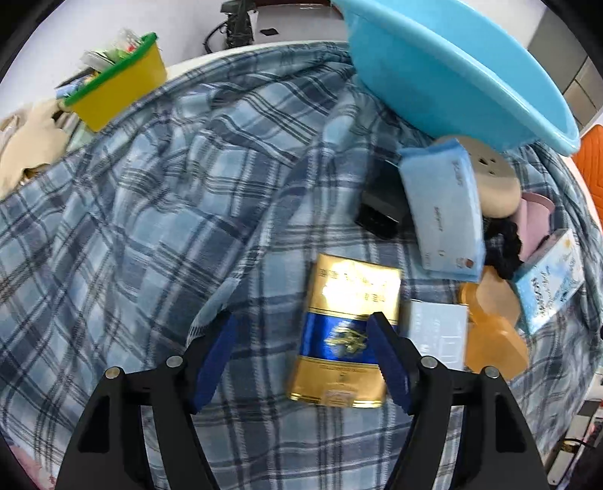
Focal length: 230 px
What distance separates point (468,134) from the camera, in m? That's 0.137 m.
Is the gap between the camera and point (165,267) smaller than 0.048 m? Nope
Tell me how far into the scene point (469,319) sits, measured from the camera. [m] Somewhere near 0.126 m.
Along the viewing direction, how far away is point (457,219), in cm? It's 10.8 cm away.
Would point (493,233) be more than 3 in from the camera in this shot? Yep
